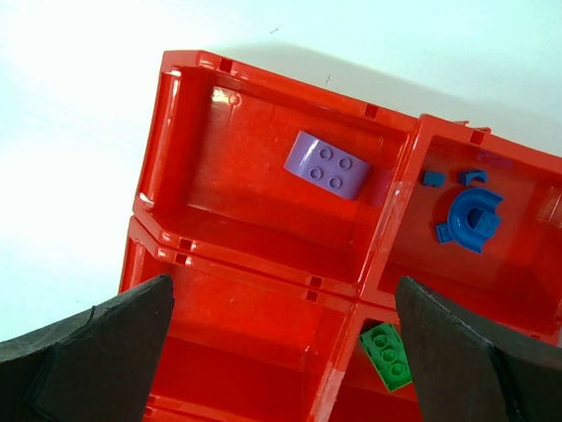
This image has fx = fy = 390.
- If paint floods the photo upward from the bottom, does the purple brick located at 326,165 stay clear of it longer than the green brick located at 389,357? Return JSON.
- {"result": "yes"}
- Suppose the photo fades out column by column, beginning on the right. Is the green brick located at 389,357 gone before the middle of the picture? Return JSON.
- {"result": "yes"}
